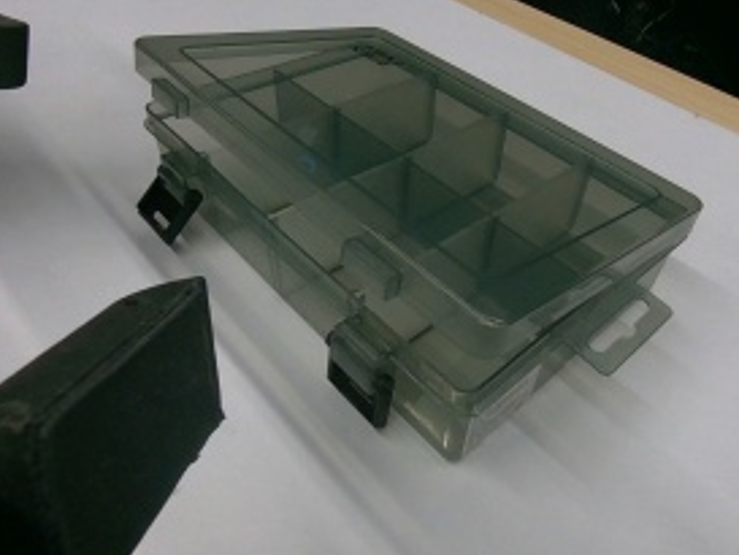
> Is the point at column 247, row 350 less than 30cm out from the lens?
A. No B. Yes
B
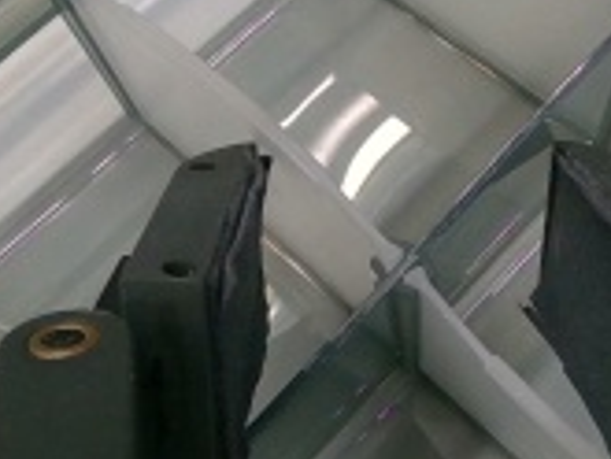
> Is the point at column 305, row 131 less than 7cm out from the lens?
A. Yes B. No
B
